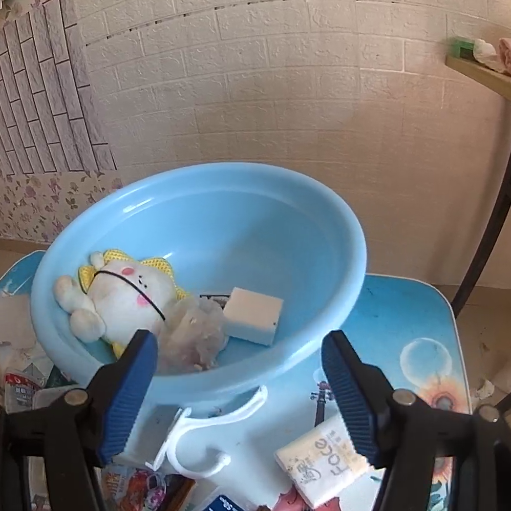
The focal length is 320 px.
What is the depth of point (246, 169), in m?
0.308
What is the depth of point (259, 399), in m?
0.212
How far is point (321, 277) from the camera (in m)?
0.234
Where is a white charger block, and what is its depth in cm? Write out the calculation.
Pixel: (253, 314)
Edge pixels: (224, 309), (277, 323)
Size in the image = √((277 - 224)² + (323 - 309)²) = 55 px
Actual size ≈ 4.3 cm
Distance = focal length × actual size / size in the image = 320 × 4.3 / 55 = 25.0 cm
